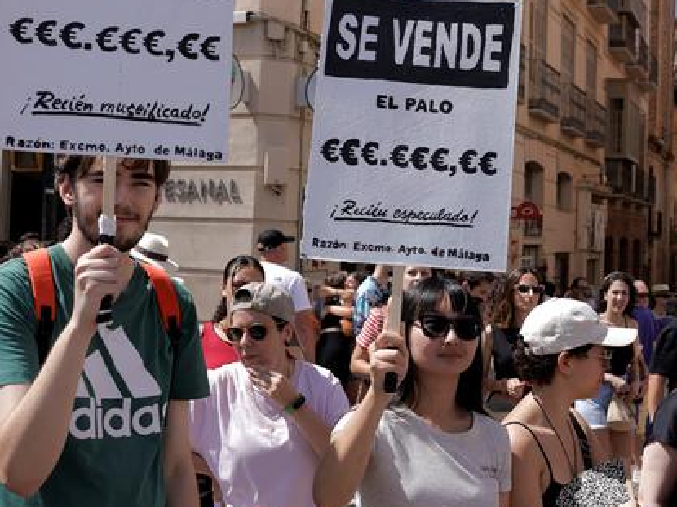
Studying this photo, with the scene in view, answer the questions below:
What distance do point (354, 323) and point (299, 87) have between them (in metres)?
4.71

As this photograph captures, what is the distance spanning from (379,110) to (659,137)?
127ft

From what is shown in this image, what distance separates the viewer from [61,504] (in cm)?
240

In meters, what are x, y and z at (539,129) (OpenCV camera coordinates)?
(4.24, -2.64, 22.55)

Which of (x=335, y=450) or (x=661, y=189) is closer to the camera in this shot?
(x=335, y=450)

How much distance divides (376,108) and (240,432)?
1.16 meters

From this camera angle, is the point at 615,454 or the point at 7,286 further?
the point at 615,454

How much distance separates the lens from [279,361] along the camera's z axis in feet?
12.2

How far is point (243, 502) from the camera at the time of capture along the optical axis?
3578 millimetres

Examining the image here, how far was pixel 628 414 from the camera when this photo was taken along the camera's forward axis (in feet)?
24.7

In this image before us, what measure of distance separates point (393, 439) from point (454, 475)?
19cm

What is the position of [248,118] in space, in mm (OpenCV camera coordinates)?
(-1053, -1630, 13306)

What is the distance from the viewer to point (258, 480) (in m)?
3.57

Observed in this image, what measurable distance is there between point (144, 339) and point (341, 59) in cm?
125

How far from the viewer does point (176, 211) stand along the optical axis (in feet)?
44.8

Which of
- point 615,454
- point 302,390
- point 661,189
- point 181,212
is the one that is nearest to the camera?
point 302,390

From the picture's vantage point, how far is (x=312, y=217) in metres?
3.34

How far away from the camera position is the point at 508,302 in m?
7.76

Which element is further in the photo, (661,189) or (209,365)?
(661,189)

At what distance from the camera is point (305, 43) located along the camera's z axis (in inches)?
536

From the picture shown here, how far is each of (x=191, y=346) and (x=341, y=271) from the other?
34.7 ft

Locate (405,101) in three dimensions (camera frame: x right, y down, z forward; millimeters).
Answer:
(209, -472, 3362)

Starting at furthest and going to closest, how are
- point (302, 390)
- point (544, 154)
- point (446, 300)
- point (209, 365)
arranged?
point (544, 154) > point (209, 365) > point (302, 390) > point (446, 300)
